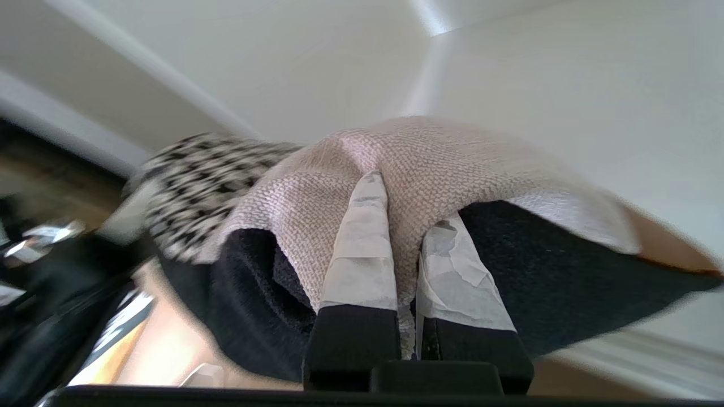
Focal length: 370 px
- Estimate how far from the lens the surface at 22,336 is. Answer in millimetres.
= 300
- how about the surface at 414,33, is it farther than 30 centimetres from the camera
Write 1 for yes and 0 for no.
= 1
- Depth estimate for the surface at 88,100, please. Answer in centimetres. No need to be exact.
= 43
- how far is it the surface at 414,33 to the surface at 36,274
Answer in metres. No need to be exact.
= 0.71
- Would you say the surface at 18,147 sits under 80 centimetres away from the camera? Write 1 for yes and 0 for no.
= 1
